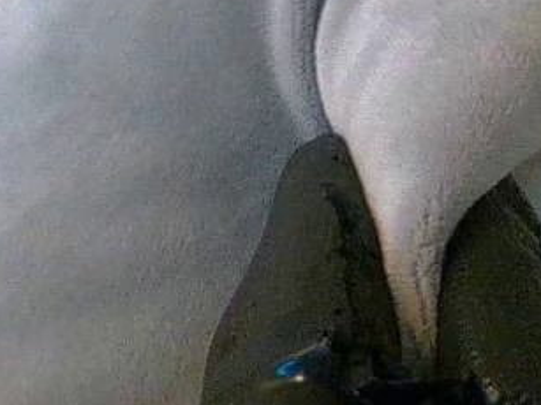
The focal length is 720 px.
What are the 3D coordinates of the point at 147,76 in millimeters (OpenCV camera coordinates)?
(-18, -19, 106)

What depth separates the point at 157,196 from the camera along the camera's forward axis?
0.10m

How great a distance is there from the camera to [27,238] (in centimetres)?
10.0

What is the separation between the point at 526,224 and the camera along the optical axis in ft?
0.24

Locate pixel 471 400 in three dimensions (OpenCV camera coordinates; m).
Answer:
(0.017, 0.017, 0.062)

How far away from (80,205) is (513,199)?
0.06 metres

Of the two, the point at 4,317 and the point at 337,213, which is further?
the point at 4,317

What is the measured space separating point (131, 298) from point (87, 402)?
0.52 inches

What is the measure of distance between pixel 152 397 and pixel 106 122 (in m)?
0.04

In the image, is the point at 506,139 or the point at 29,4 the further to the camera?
the point at 29,4

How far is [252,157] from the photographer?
0.340 ft

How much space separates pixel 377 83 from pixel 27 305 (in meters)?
0.05

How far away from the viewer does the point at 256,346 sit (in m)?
0.07

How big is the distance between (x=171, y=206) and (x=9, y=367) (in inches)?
1.10

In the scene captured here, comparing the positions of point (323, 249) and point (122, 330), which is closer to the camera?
point (323, 249)

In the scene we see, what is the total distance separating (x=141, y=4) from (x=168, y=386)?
0.06 metres

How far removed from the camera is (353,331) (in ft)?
0.21

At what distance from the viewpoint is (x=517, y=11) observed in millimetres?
79

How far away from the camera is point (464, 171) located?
73mm

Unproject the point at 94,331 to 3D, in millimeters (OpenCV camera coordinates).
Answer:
(-22, 16, 96)

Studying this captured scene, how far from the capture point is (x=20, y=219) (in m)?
0.10
